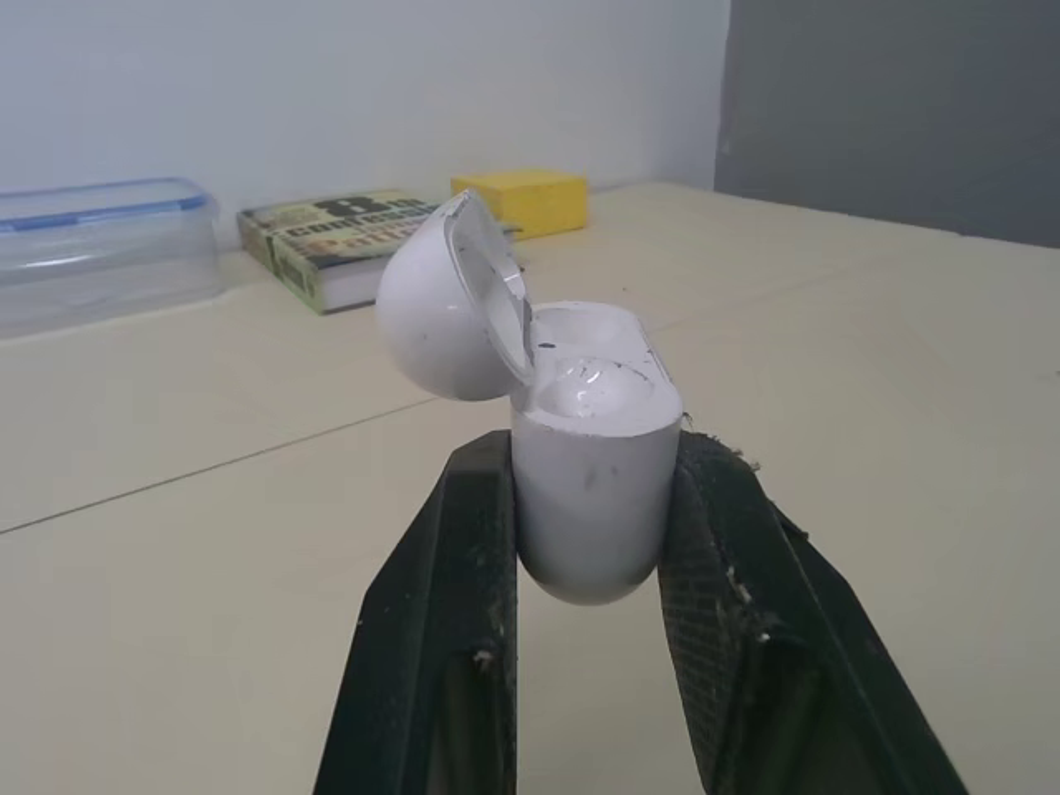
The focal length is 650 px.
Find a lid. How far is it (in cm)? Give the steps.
Pixel: (451, 302)
Edge pixels: (419, 229), (492, 398)
Apparent span = √((492 - 419)² + (398 - 229)²) = 184 px
Real span ≈ 2.1 cm
Distance = focal length × real span / apparent span = 650 × 2.1 / 184 = 7.4 cm
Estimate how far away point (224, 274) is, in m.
0.523
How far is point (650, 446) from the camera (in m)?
0.073
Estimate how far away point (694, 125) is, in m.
0.844
